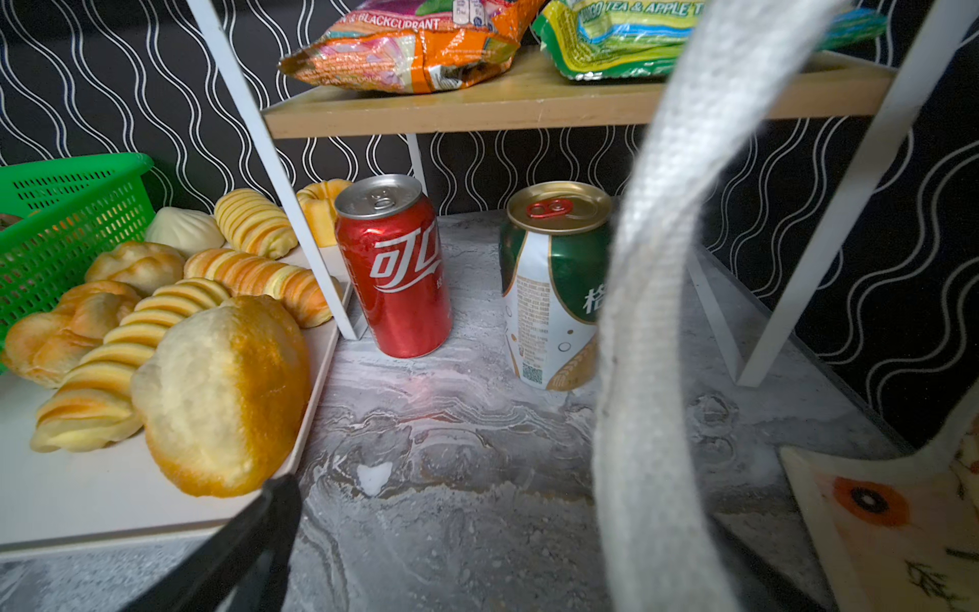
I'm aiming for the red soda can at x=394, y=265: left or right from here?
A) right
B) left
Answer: B
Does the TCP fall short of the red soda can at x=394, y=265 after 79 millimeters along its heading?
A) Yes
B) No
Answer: A
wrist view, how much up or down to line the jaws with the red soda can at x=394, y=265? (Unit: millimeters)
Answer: Up by 10 millimeters
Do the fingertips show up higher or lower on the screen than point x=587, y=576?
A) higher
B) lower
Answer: A
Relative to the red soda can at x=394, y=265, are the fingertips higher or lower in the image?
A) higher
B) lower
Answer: B
